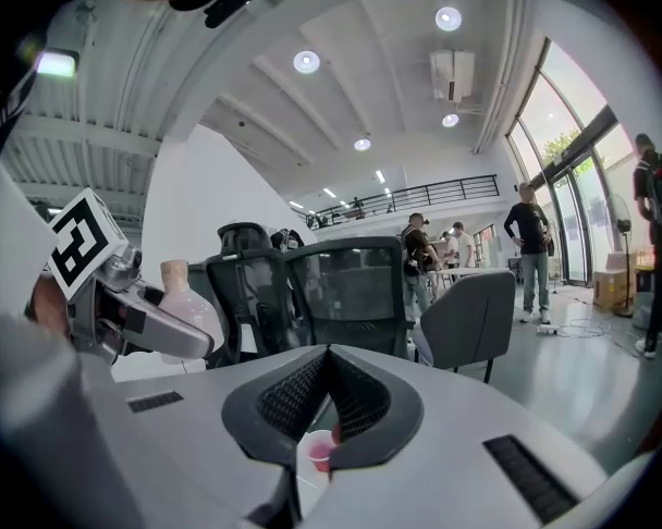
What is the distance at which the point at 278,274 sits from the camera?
747mm

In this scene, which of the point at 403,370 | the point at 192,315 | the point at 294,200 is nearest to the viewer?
the point at 403,370

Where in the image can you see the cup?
(316, 454)

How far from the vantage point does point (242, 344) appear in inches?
29.68

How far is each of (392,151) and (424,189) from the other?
65.18 inches

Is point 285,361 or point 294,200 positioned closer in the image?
point 285,361

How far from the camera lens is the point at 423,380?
59 mm

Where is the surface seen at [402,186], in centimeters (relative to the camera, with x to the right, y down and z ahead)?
(248.2, -271.9, 514.1)

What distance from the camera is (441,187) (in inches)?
176.49

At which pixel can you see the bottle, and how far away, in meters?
[186,299], 0.133 meters

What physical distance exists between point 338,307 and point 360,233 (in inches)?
199.69

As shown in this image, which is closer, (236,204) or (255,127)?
(236,204)

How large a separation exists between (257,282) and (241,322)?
23.0cm

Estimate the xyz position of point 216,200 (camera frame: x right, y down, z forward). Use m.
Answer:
(-1.648, -0.907, 1.998)

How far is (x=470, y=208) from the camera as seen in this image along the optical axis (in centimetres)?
403.4

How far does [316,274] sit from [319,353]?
54.5 centimetres

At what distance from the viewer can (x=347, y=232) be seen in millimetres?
5631

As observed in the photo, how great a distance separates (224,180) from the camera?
2.127 metres

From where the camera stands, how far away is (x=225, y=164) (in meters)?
2.140
